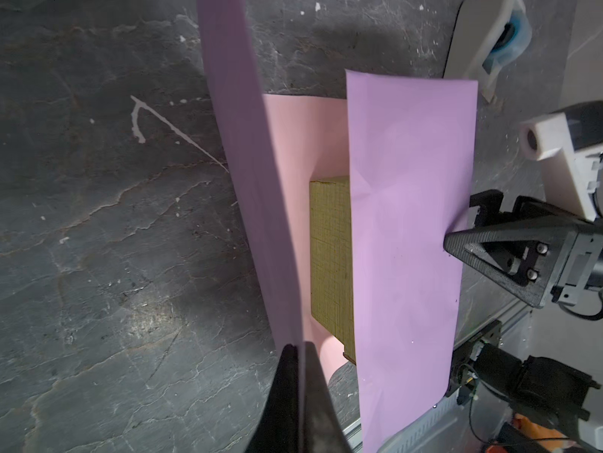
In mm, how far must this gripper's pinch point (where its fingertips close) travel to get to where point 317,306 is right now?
149

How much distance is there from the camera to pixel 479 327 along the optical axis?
501mm

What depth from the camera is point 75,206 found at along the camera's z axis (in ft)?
0.47

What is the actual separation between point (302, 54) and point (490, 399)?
77.6 centimetres

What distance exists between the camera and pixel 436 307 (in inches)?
9.14

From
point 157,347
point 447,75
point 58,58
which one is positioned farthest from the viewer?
point 447,75

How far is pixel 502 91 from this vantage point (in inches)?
15.01

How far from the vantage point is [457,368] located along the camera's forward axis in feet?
1.46

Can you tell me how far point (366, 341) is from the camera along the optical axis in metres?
0.18

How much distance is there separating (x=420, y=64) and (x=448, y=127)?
0.13 metres

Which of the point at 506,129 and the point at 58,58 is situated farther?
the point at 506,129

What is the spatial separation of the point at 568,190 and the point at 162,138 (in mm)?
320

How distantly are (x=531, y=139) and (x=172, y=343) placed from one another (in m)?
0.33

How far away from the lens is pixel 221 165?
181mm

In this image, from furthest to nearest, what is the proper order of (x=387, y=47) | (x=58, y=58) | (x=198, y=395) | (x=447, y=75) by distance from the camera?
(x=447, y=75) → (x=387, y=47) → (x=198, y=395) → (x=58, y=58)

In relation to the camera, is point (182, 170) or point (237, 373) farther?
point (237, 373)

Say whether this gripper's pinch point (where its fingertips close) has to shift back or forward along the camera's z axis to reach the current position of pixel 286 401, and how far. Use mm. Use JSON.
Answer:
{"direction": "back", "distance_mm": 25}

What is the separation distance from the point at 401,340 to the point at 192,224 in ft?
0.60

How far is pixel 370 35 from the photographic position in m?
0.23

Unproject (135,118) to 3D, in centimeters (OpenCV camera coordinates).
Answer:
(-10.0, -6.1, 14.9)

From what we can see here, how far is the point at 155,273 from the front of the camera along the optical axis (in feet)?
0.57

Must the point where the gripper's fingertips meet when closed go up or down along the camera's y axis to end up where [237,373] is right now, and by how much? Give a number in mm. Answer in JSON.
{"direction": "down", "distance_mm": 72}

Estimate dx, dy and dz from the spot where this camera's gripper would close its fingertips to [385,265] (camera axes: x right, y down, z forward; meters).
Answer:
(0.062, -0.021, 0.088)

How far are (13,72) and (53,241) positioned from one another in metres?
0.08

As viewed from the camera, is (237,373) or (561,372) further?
(561,372)

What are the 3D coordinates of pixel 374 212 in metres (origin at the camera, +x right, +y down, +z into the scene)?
(0.048, -0.009, 0.168)

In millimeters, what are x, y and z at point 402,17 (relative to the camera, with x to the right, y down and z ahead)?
(102, -196, 246)
